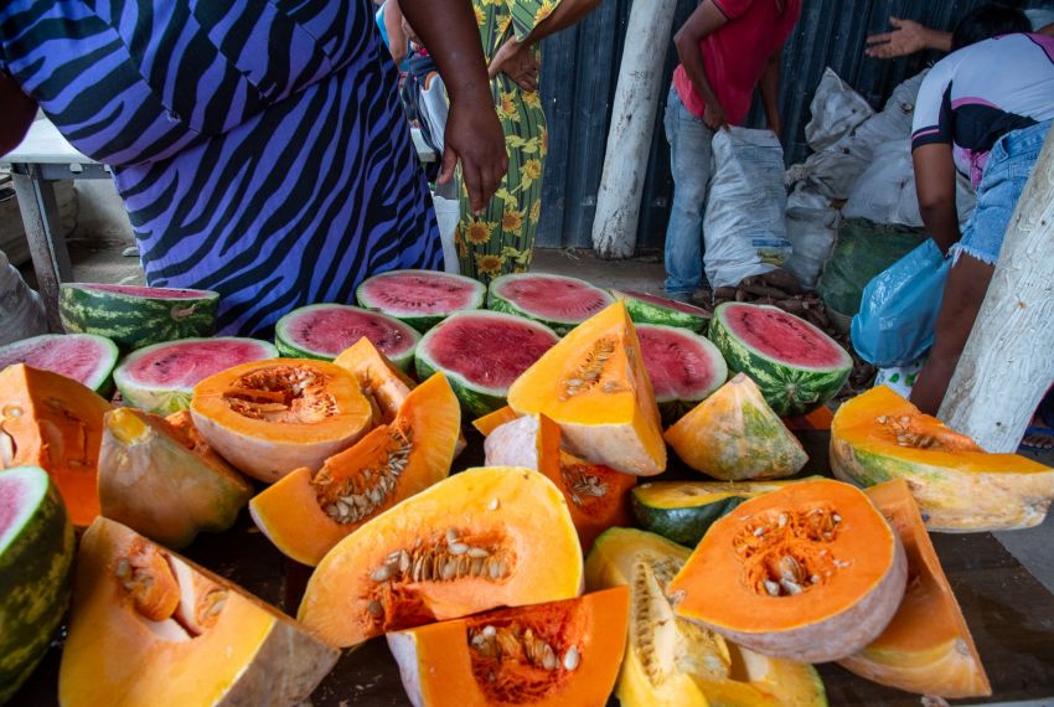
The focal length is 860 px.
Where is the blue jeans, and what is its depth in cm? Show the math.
Location: (686, 195)
Edge pixels: (676, 93), (683, 294)
Span in pixels = √((683 - 676)² + (294 - 93)²) = 201 px
True span ≈ 76.3 cm
Depth = focal length · true span / span in pixels = 860 · 76.3 / 201 = 326.5 cm
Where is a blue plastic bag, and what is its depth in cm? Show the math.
Location: (902, 308)
Edge pixels: (872, 362), (935, 243)
Span in pixels = √((935 - 872)² + (362 - 243)²) = 135 px
True span ≈ 34.5 cm
Depth = focal length · true span / span in pixels = 860 · 34.5 / 135 = 219.8 cm
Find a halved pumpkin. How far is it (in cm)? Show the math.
Location: (447, 558)
Edge pixels: (300, 605), (568, 516)
Span in pixels = √((568 - 300)² + (605 - 516)²) = 282 px
True span ≈ 28.5 cm
Depth = focal length · true span / span in pixels = 860 · 28.5 / 282 = 86.9 cm
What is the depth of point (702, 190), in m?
3.255
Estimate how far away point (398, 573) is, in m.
0.866
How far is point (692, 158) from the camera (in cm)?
319.9
